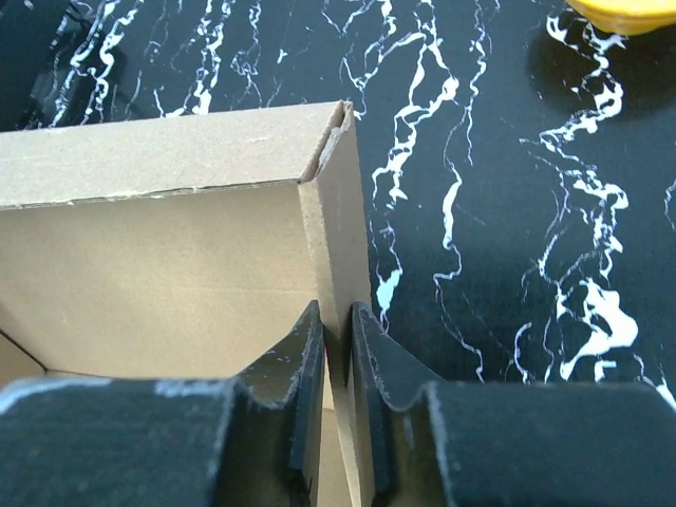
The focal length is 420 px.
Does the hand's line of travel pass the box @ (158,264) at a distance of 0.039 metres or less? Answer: No
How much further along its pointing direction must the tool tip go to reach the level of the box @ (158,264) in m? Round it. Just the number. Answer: 0.05
